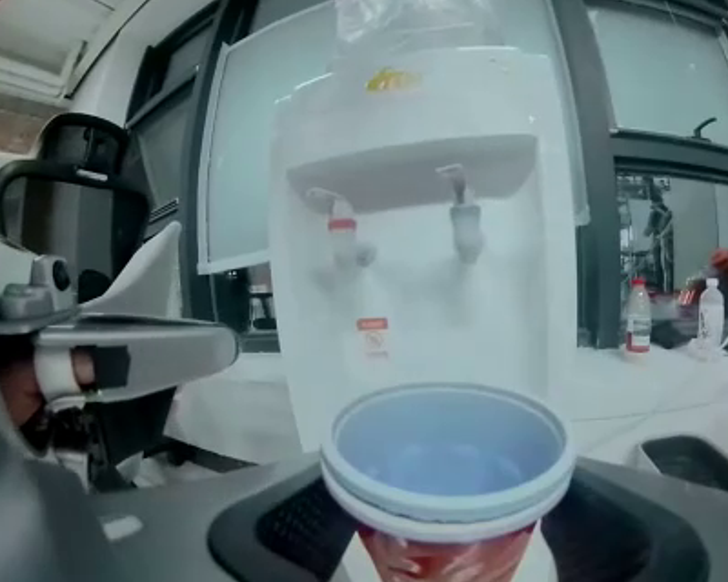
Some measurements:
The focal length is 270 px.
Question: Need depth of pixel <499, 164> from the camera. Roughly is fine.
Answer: Roughly 22 centimetres

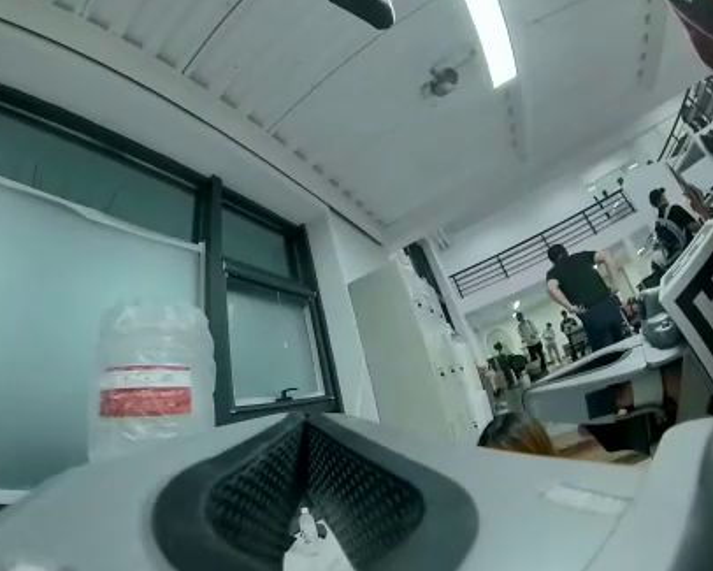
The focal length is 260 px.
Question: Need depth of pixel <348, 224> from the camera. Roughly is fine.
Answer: Roughly 266 centimetres

